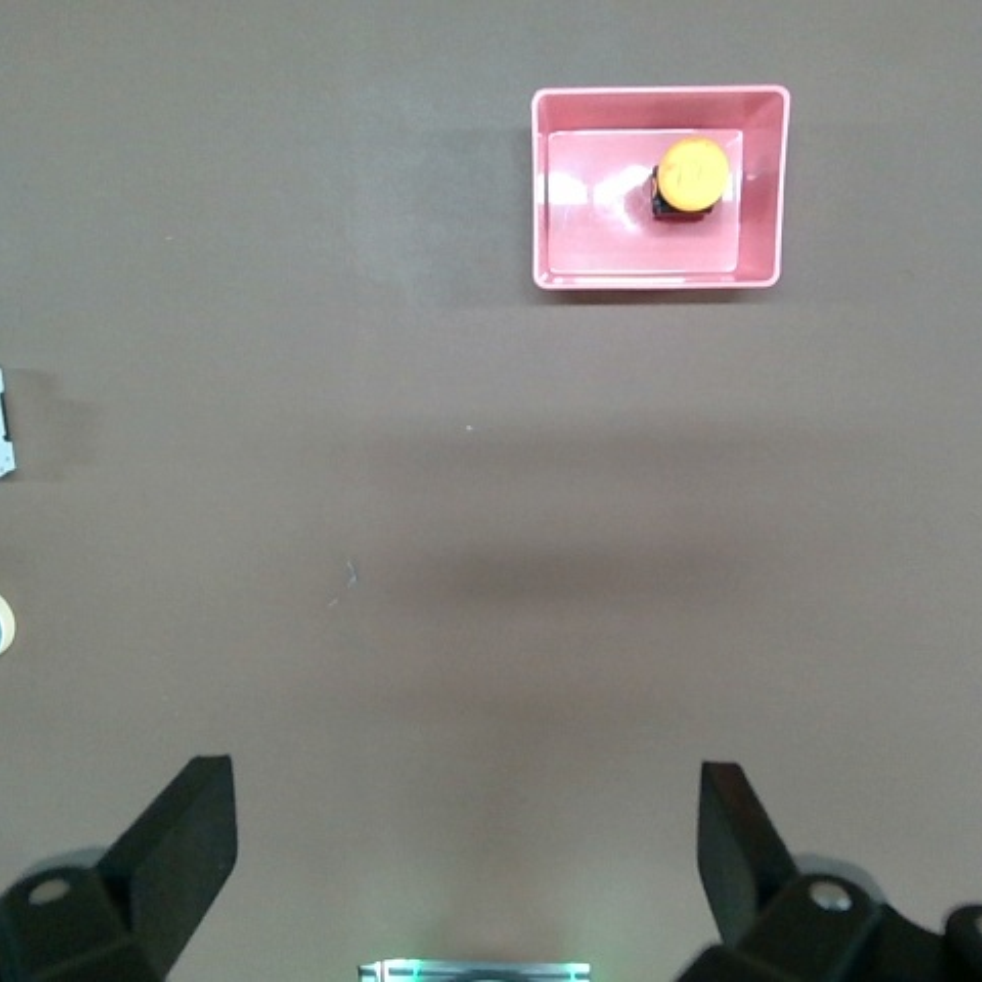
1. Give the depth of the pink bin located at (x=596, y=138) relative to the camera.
Roughly 50.8 cm.
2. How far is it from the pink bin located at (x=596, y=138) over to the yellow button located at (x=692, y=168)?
Roughly 9.7 cm.
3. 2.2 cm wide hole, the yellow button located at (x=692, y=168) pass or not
no
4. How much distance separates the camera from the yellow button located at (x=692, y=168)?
The yellow button located at (x=692, y=168) sits about 43.8 cm away.
